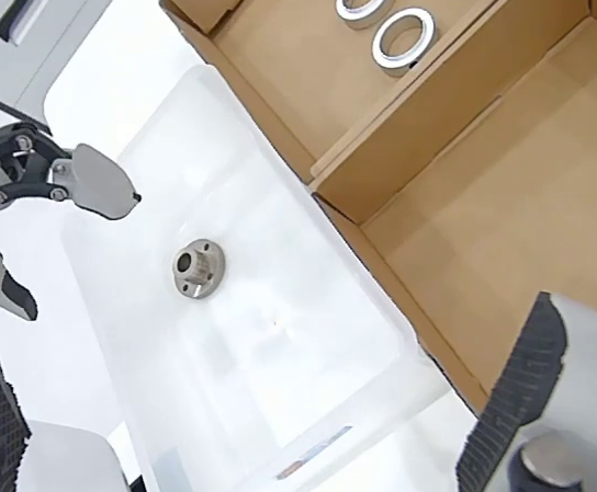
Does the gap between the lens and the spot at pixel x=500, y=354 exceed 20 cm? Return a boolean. True
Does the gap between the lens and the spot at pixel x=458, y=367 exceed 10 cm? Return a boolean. True
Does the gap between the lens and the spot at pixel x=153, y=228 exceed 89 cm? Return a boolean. False
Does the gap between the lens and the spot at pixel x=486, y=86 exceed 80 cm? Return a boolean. False
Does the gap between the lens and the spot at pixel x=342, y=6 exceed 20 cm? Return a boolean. True
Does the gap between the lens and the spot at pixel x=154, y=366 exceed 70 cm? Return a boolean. False
